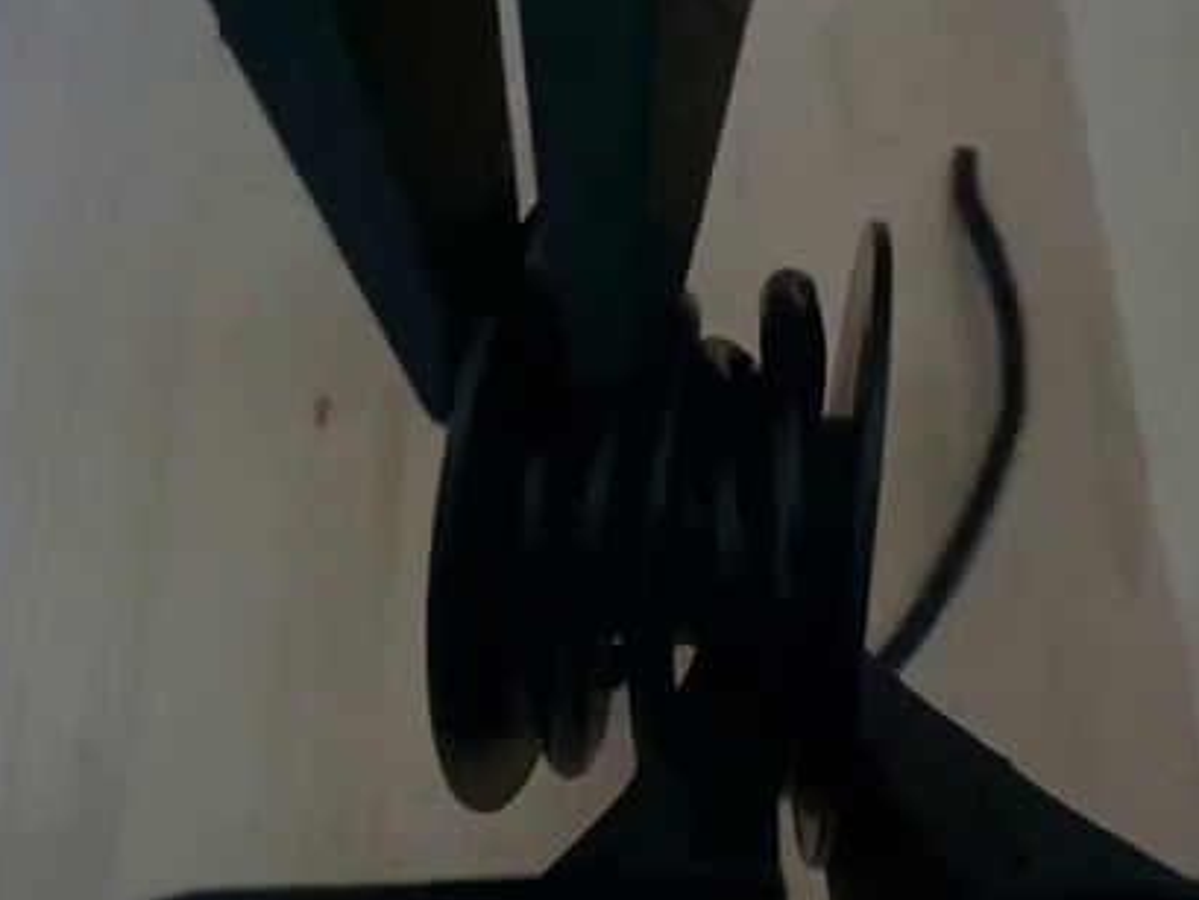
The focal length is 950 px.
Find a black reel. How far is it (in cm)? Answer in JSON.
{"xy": [658, 517], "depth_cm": 8.5}
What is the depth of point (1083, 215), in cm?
18.2
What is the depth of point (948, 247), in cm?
18.1
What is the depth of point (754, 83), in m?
0.194
